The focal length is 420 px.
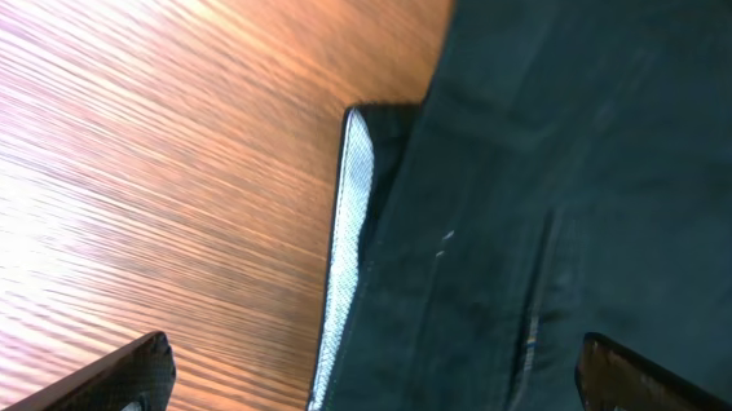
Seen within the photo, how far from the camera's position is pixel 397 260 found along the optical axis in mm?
198

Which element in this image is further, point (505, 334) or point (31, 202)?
point (505, 334)

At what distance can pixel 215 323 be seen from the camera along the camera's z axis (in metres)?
0.188

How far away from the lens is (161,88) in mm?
154

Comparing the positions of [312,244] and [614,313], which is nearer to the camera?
[312,244]

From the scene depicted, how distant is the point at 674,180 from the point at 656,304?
0.261 ft

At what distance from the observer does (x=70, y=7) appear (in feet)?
0.461

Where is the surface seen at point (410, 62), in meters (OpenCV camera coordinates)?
(0.018, -0.059, 0.172)

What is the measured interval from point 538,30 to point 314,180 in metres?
0.116

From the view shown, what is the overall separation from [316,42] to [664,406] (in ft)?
0.494

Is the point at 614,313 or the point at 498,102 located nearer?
the point at 498,102

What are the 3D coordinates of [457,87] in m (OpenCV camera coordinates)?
(0.039, -0.051, 0.178)

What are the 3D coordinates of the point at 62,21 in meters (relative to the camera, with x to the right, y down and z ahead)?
(-0.101, -0.061, 0.141)

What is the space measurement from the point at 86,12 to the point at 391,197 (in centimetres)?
13.0

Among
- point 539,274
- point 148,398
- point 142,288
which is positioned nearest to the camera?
point 148,398

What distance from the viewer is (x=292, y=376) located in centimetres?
20.6

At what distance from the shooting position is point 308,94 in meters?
0.167

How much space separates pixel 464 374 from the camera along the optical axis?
8.92 inches

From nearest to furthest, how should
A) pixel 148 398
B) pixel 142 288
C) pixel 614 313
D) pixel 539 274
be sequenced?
pixel 148 398 < pixel 142 288 < pixel 539 274 < pixel 614 313

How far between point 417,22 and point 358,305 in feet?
0.421

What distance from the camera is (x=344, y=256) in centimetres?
19.1

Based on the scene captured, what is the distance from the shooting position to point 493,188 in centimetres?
19.7

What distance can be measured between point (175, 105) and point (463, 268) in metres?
0.146
